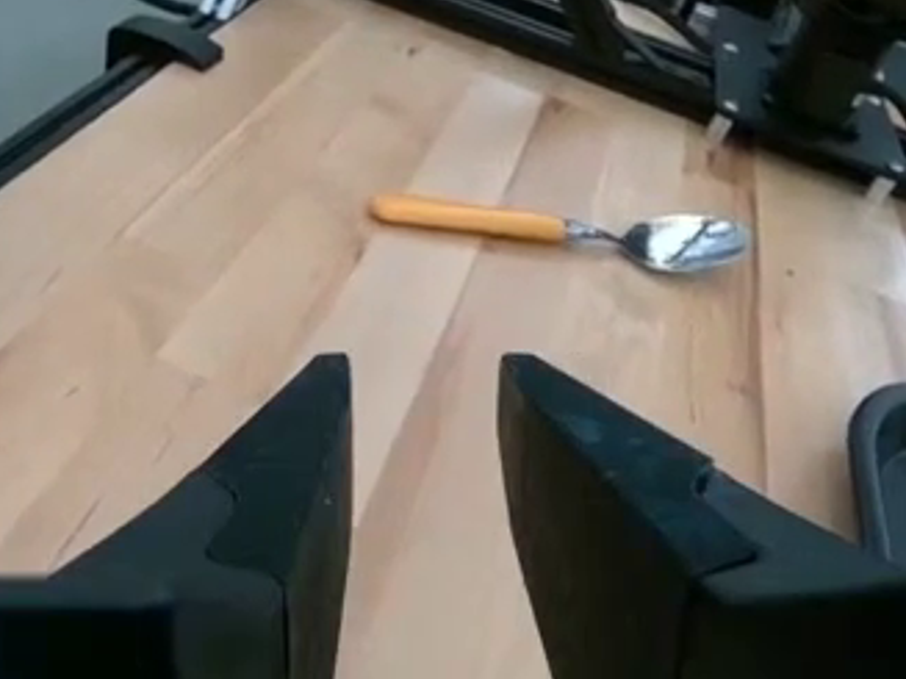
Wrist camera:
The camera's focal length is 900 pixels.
How far away does the spoon at (566, 228) sit from the point where this was shot, in inches? Just the number.
17.6

How far is the spoon at (566, 228) laterally from where the fingertips are, in inches? Just the number. Positive means right.
+3.8

